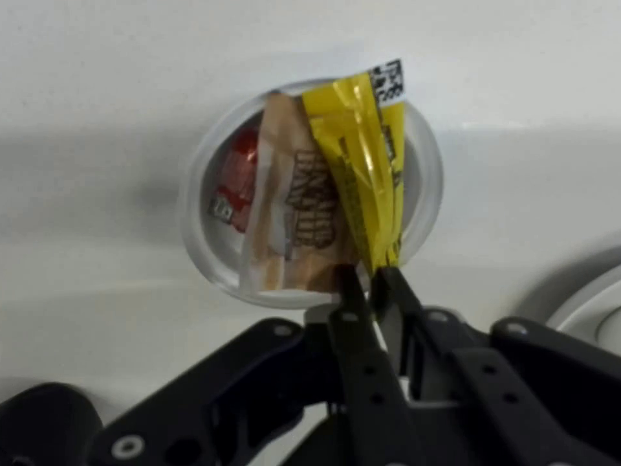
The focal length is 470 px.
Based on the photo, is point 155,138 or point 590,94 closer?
point 155,138

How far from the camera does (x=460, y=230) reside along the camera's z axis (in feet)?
0.677

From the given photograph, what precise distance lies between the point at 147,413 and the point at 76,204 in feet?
0.336

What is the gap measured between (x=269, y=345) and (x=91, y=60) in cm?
9.9

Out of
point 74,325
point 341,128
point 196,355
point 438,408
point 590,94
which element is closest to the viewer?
point 438,408

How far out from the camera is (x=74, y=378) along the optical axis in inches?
8.62

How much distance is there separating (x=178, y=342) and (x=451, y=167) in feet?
0.465

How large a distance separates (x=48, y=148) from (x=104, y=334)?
0.301 ft

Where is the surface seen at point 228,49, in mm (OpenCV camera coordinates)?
(-25, -56, 143)

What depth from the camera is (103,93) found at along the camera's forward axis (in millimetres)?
144

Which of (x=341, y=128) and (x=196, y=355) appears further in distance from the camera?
(x=196, y=355)

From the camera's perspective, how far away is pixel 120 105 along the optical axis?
0.482ft

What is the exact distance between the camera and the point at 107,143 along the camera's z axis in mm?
153

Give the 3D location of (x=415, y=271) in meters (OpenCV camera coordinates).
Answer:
(0.047, 0.017, 0.217)

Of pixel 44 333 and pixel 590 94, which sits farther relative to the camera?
pixel 44 333

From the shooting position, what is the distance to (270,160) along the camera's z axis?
141 mm

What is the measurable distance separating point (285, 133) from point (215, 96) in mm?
30

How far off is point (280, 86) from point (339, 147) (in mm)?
32

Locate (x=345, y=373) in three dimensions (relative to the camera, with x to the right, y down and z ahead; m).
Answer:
(0.007, 0.028, 0.097)

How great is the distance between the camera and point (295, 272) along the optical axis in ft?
0.502

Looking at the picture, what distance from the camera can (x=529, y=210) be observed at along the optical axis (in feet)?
0.679

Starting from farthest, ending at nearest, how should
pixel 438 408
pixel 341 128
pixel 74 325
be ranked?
pixel 74 325, pixel 341 128, pixel 438 408

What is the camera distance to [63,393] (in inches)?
8.44
